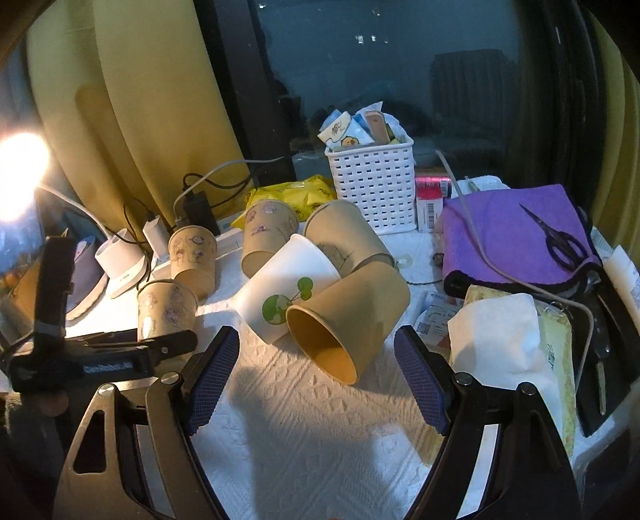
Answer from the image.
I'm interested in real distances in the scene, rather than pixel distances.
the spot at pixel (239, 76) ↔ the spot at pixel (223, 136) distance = 10.5 centimetres.
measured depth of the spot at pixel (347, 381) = 16.0 centimetres.
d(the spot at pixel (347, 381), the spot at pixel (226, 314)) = 15.9 centimetres.
